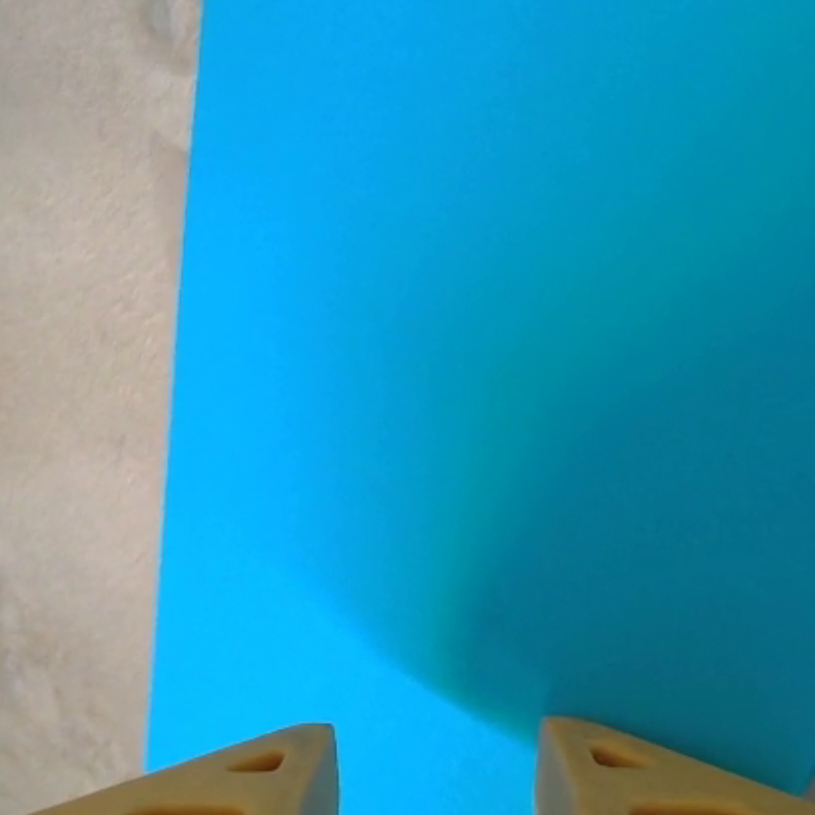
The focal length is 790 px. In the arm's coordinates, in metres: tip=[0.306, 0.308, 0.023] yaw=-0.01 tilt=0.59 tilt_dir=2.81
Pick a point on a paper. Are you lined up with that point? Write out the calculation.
Paper: at (598, 359)
Where the gripper would land: (483, 714)
Error right in the picture ~ 0.014 m
Error up in the picture ~ 0.047 m
Picture right, in the arm's axes = (cos(yaw), sin(yaw)) = (cos(-0.01), sin(-0.01)) = (1.000, -0.010)
Picture up, in the arm's axes = (-sin(yaw), cos(yaw)) = (0.010, 1.000)
Move = error right * picture right + error up * picture up = 0.014 * (1.000, -0.010) + 0.047 * (0.010, 1.000) = (0.014, 0.047) m
Goal = tip + move = (0.306, 0.308) + (0.014, 0.047) = (0.320, 0.355) m
Length of the move = sqrt(0.014**2 + 0.047**2) = 0.049 m
Lined up (within 0.02 m)? 0.049 >= 0.02, so no
